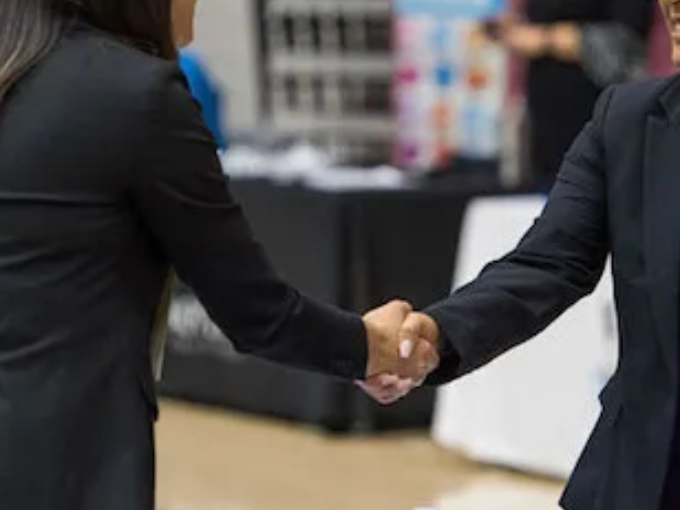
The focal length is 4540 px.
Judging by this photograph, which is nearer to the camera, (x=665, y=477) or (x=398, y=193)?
(x=665, y=477)

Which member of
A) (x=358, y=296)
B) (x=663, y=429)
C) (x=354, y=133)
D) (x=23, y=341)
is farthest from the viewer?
(x=354, y=133)

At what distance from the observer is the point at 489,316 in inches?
219

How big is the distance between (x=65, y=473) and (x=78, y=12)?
478 millimetres

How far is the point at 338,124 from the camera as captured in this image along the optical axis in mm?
19109

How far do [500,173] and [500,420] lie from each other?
216cm

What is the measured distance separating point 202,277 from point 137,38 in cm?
25

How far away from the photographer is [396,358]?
16.8 feet

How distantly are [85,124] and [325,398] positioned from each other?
9.84 meters

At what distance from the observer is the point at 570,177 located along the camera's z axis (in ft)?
18.8

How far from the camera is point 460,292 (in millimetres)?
5654

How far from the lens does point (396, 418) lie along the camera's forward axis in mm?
14285

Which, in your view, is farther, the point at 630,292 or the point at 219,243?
the point at 630,292

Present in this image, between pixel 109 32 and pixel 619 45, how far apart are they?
30.2ft

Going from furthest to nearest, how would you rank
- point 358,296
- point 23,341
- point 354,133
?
point 354,133
point 358,296
point 23,341

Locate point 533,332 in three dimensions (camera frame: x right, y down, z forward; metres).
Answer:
(0.24, 0.10, 5.70)

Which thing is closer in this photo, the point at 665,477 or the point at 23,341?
the point at 23,341

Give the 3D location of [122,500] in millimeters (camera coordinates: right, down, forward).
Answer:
(-214, 241, 4459)

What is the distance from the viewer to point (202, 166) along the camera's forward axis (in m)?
4.51

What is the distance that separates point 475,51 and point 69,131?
1248 cm

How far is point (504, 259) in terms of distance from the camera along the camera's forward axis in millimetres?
5761

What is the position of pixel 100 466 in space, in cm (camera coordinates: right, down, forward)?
(-24, 21, 446)

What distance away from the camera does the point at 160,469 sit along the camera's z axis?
13.1 metres
